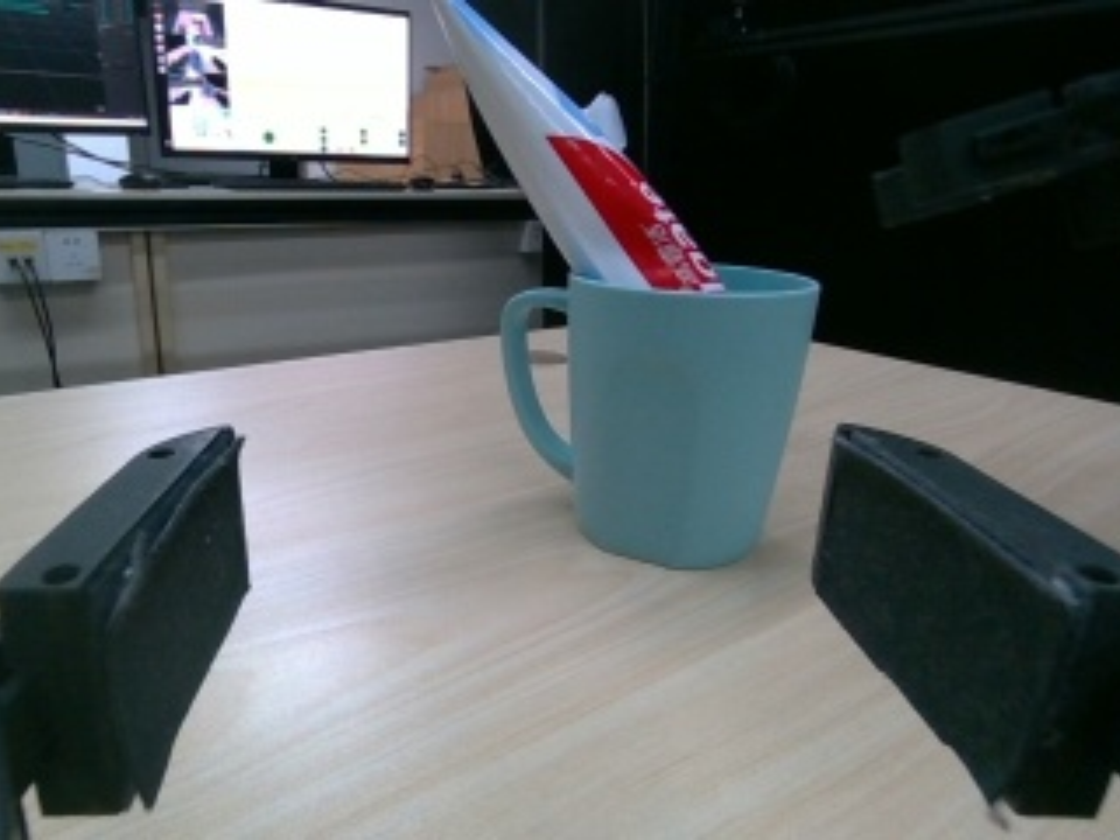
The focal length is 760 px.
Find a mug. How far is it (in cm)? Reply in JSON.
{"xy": [684, 358], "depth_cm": 24.7}
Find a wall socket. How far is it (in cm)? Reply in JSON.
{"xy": [61, 253], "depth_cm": 129.1}
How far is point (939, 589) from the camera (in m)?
0.077
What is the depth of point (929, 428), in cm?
43.8
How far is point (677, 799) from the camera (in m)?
0.174
